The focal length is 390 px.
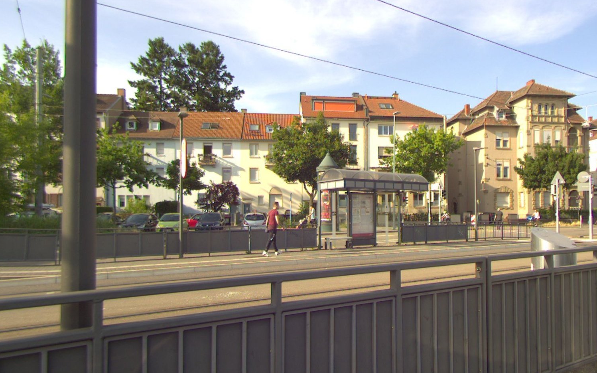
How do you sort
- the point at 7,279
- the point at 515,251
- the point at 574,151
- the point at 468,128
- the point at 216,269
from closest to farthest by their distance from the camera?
the point at 515,251
the point at 7,279
the point at 216,269
the point at 574,151
the point at 468,128

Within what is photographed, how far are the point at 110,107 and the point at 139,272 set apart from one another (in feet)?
150

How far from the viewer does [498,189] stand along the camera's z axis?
5065 cm

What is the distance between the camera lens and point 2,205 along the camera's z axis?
2050 cm

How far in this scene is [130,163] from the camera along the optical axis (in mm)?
24287

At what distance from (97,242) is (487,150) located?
163 ft

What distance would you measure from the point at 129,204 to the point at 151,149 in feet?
22.6

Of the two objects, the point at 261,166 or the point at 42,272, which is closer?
the point at 42,272

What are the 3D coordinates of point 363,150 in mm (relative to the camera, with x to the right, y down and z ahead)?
(8294, -4340, 49427)

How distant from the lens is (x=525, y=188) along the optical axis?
48518 mm

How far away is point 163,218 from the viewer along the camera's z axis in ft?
86.7

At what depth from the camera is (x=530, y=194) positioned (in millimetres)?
48445

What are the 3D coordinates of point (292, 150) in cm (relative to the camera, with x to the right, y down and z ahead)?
(-56, -320, 3737)

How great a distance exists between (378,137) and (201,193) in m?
22.9

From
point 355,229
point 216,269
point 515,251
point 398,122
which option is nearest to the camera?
point 515,251

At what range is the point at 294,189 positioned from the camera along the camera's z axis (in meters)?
48.9

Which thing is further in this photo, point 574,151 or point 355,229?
point 574,151

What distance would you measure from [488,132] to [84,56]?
55781 millimetres

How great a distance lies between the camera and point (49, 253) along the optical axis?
1132 centimetres

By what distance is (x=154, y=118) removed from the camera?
4918cm

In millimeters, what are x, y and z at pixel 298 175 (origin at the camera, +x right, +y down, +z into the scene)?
(23, -1057, 39261)

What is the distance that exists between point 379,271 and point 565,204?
50.9m

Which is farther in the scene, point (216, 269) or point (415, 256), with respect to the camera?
point (415, 256)
